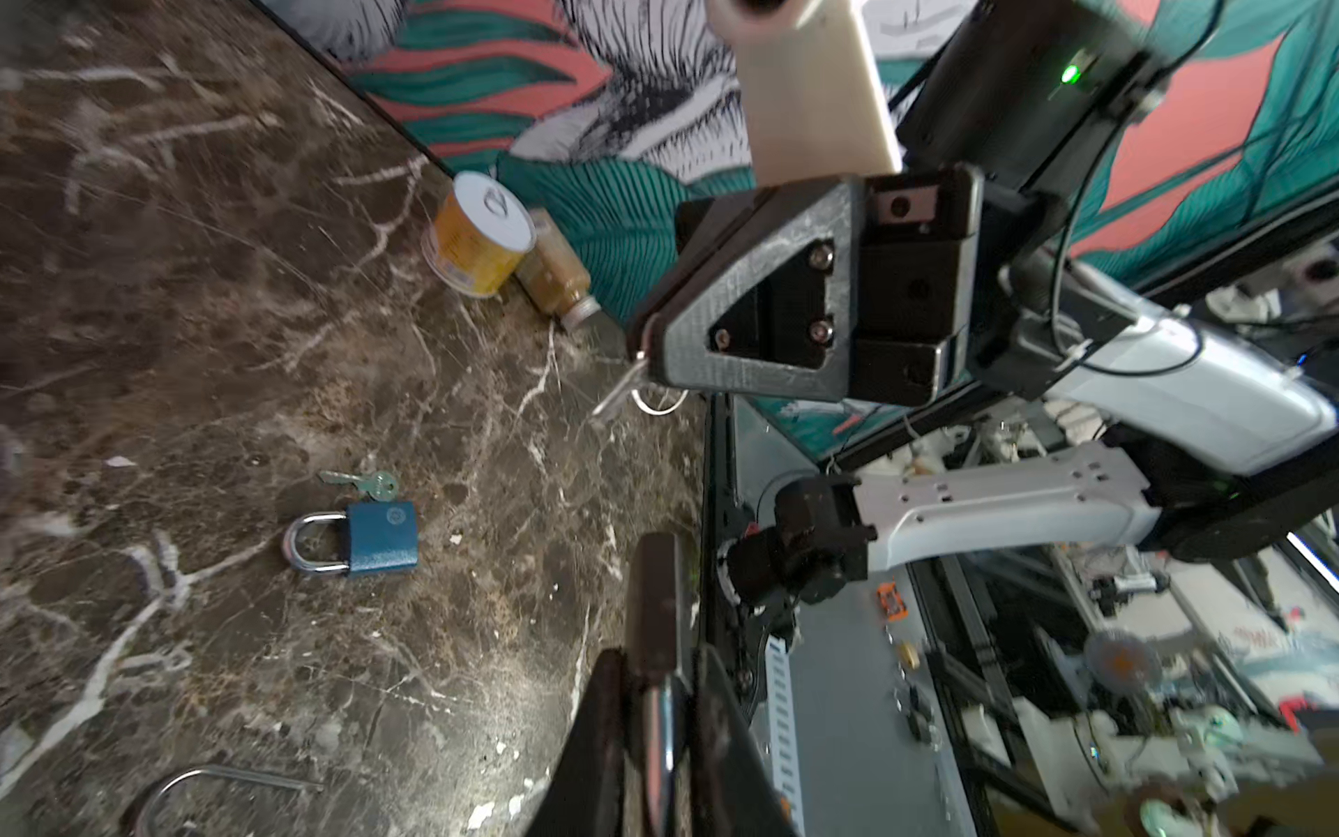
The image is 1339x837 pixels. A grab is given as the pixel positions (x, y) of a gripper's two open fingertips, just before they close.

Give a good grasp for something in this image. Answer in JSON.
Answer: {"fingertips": [[349, 491], [352, 601]]}

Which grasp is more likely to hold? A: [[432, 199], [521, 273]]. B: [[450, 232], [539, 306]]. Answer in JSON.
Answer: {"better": "A", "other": "finger_hits_object"}

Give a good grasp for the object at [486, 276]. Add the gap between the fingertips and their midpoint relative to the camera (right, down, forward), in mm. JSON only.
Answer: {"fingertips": [[431, 199], [523, 272]], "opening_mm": 90, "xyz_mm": [-155, -137, 414]}

